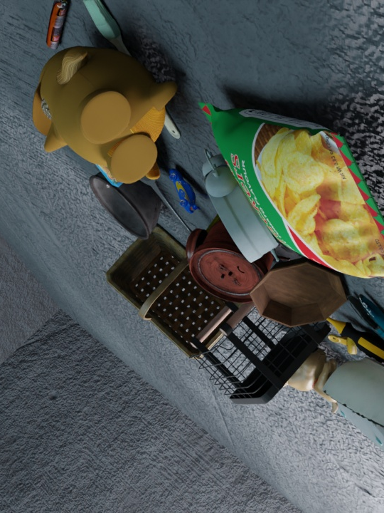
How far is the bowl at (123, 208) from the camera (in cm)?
115.1
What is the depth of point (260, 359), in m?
1.016
